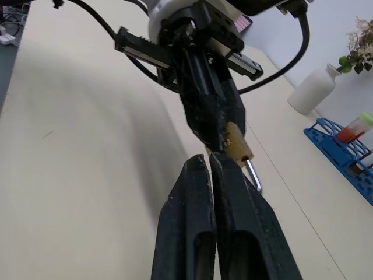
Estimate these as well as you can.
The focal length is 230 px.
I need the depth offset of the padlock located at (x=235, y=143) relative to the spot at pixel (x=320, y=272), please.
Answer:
Approximately -6.6 in.
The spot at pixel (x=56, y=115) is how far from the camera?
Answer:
Approximately 9.9 in.
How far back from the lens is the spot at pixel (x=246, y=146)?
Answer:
Approximately 4.6 in.
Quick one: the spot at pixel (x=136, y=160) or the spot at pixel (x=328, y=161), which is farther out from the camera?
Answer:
The spot at pixel (x=328, y=161).
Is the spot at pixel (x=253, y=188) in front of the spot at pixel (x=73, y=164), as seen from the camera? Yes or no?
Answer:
Yes.
